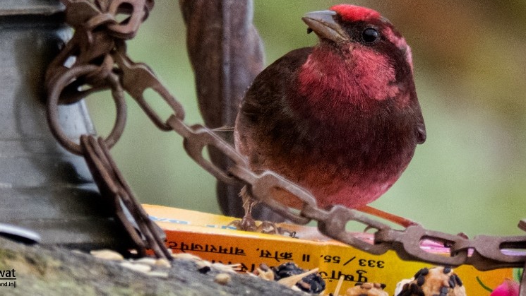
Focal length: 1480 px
need width of the small bird at (335, 111)
Tell me briefly.
=> 2.1 inches
How far apart, point to point, are the metal ring at (56, 103) and the small bird at (335, 111)? Tell me briefly.
=> I get 4.2 inches.
Width of the metal ring at (56, 103) greater than 1.4 inches? (Y/N)
=> N.
When you look at this picture and think about how far things are from the camera, which would you say is nearer, the metal ring at (56, 103) or the small bird at (335, 111)? Tell me briefly.
=> I'd say the metal ring.
